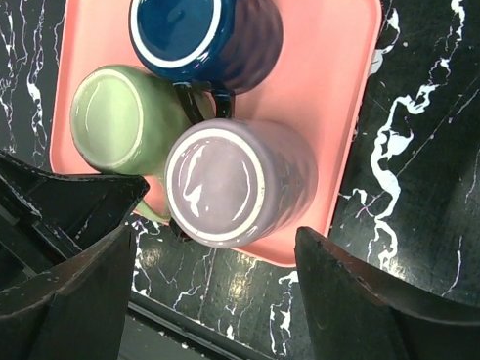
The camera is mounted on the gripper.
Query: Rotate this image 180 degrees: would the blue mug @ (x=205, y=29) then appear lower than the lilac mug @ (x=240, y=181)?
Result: yes
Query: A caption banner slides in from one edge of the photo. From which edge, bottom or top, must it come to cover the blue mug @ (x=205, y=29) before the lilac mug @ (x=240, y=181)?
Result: top
